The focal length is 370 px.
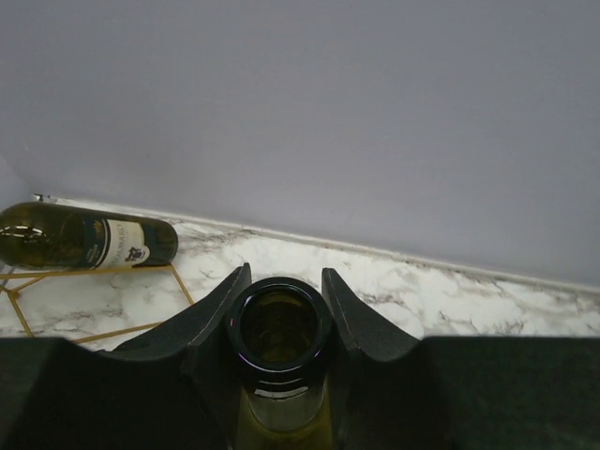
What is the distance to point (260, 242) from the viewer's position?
24.09 inches

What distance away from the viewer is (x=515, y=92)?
1.236 ft

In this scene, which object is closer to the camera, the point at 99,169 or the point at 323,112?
the point at 323,112

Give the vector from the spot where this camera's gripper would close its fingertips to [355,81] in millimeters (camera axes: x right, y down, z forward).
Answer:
(62, -175, 235)

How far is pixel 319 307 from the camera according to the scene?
100mm

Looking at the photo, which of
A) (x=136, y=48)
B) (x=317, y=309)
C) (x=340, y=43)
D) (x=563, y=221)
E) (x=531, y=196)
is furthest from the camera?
(x=563, y=221)

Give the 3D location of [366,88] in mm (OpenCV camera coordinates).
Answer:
(67, -150, 391)

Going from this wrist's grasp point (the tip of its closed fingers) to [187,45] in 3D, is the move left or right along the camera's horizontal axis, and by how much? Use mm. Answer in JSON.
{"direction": "left", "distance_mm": 110}

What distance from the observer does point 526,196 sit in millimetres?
503

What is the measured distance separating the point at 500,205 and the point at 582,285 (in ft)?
1.02

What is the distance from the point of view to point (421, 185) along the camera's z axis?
50.7 cm

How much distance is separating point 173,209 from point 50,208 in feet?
0.74

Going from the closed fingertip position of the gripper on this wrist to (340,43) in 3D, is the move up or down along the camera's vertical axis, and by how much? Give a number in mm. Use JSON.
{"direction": "up", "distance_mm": 199}

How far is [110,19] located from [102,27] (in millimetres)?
15

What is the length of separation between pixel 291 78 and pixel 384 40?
0.10m

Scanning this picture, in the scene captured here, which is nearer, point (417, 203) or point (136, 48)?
point (136, 48)

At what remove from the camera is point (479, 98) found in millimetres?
387

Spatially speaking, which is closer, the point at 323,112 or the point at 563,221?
the point at 323,112

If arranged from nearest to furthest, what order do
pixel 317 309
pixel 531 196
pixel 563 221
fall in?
pixel 317 309 → pixel 531 196 → pixel 563 221

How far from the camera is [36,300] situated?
0.50 meters

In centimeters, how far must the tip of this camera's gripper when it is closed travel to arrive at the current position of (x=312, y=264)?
45.9

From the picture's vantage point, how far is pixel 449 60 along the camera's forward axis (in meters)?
0.36

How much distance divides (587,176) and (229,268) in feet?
1.67

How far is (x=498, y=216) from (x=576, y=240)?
0.15m

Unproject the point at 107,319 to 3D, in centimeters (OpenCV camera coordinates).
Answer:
(-27.1, 12.4, 50.5)

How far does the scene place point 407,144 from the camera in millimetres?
450

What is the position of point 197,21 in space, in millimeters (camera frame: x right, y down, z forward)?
(-101, -199, 348)
